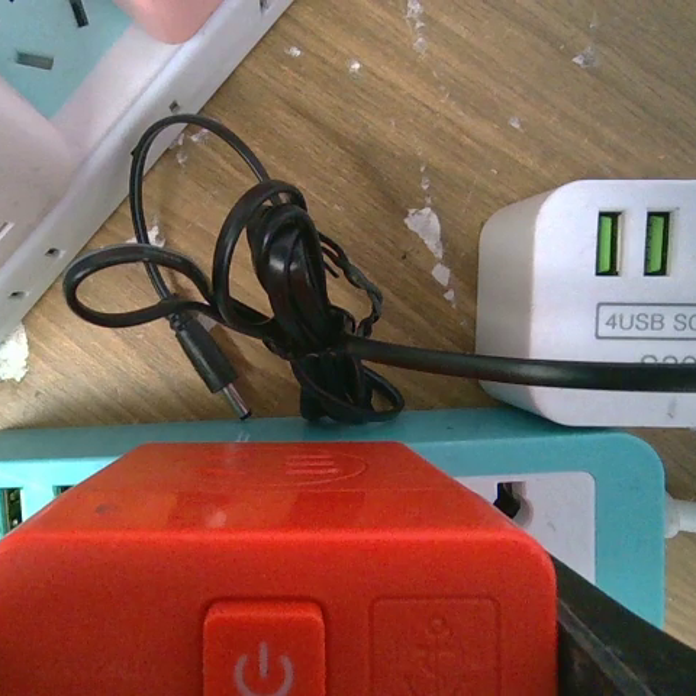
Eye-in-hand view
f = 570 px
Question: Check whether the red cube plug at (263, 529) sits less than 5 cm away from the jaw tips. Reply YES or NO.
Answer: YES

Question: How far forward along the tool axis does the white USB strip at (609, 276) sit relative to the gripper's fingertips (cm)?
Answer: 3.4 cm

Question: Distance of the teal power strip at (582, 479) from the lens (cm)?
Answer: 11.4 cm

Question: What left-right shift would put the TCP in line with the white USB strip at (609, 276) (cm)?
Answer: Right by 6.7 cm

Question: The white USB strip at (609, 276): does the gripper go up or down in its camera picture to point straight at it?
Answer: Up

